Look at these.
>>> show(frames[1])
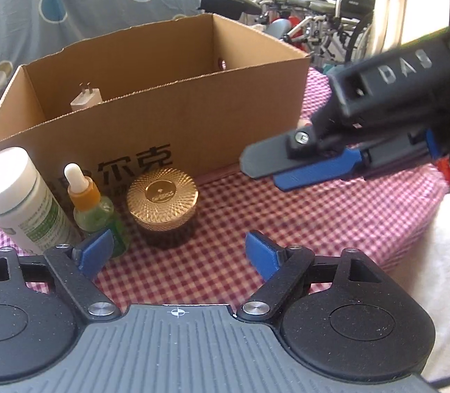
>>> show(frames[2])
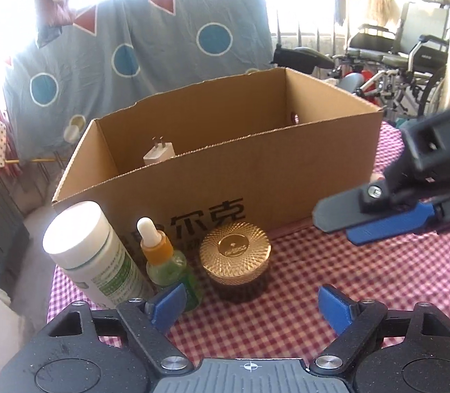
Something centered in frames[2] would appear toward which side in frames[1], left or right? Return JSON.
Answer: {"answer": "left"}
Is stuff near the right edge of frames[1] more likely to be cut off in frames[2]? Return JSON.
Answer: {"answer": "yes"}
